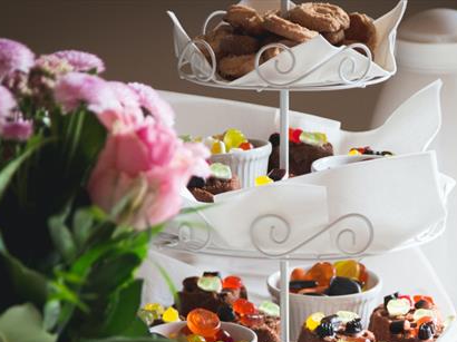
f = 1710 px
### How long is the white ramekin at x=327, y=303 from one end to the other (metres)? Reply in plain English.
Lengthwise, the white ramekin at x=327, y=303 comes in at around 0.09 m.

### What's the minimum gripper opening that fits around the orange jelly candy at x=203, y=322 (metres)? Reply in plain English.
For the orange jelly candy at x=203, y=322, the width is 0.03 m.

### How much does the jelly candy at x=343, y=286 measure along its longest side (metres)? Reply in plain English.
The longest visible dimension of the jelly candy at x=343, y=286 is 0.03 m.

